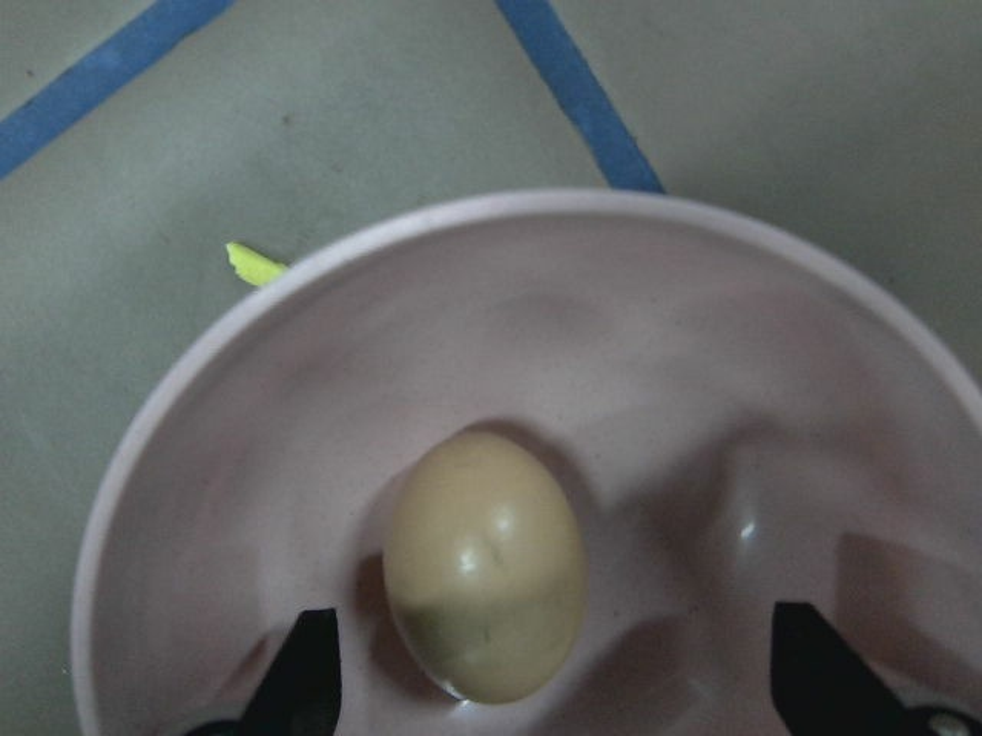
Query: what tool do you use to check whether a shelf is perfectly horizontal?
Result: a spirit level
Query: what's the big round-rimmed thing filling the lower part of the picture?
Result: a pale pink bowl
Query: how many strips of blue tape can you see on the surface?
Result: there are two strips of blue tape.
Query: Estimate the left/right move needed to align the gripper with the tiny yellow fleck at column 253, row 266. Report lengths in millimeters.
Result: Left: 68 mm
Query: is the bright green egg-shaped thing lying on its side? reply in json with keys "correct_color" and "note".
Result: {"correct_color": "tan", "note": "the egg-shaped thing isn't bright green, it's a tan or beige color"}
